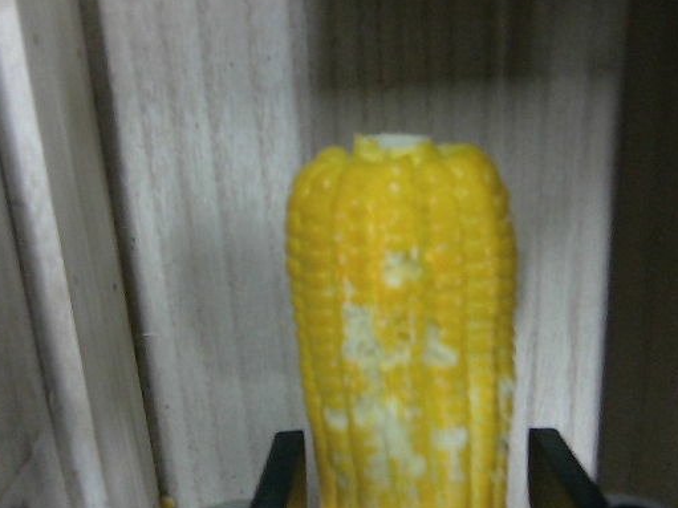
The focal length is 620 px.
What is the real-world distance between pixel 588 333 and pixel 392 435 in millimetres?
94

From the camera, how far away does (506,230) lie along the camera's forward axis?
0.425 ft

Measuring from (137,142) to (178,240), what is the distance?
29 millimetres

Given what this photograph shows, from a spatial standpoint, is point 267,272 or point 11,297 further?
point 267,272

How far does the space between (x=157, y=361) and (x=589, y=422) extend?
0.141 metres

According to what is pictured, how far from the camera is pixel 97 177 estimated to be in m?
0.161

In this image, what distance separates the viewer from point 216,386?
0.189m

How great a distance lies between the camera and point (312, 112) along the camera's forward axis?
0.170 m

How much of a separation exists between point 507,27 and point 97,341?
0.135 metres

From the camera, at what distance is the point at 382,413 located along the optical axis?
5.19 inches

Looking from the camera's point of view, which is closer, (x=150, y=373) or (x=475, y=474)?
(x=475, y=474)

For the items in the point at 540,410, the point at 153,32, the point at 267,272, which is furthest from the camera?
the point at 540,410

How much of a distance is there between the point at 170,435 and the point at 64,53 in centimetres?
11.3

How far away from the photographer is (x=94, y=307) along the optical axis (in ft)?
0.504

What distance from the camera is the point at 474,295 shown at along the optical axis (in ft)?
0.418

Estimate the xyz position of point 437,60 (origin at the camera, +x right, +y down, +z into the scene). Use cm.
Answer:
(2.7, -5.4, 16.8)

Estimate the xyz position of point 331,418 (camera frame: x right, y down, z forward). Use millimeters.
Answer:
(-2, 36, 136)

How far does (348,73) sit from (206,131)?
4.2 cm

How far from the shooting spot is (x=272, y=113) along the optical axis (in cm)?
16.9

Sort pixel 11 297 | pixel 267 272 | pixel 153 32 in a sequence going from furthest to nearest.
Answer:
pixel 267 272 > pixel 153 32 > pixel 11 297

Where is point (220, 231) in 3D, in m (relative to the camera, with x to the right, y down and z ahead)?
(-0.033, -0.006, 0.177)

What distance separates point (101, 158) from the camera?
0.540 feet
